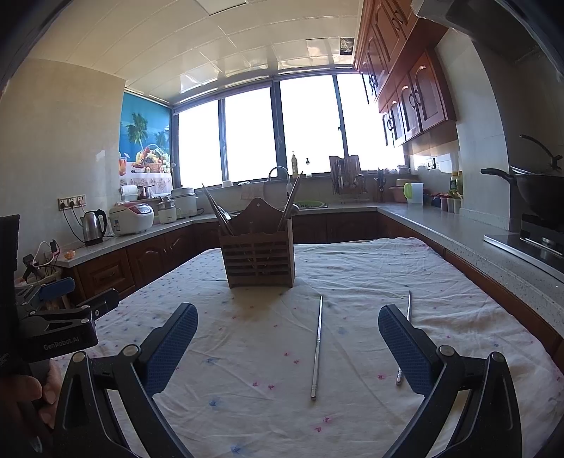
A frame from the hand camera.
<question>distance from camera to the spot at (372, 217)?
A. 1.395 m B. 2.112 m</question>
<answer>A. 1.395 m</answer>
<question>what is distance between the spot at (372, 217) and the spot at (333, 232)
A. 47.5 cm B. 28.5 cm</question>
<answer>B. 28.5 cm</answer>
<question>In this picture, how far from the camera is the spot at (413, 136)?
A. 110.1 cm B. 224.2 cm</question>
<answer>A. 110.1 cm</answer>
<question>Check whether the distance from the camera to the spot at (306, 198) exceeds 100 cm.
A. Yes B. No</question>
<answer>A. Yes</answer>
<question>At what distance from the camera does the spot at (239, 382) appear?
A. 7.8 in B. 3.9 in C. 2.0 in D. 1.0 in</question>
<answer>A. 7.8 in</answer>
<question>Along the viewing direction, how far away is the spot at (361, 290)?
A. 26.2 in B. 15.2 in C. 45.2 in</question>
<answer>B. 15.2 in</answer>
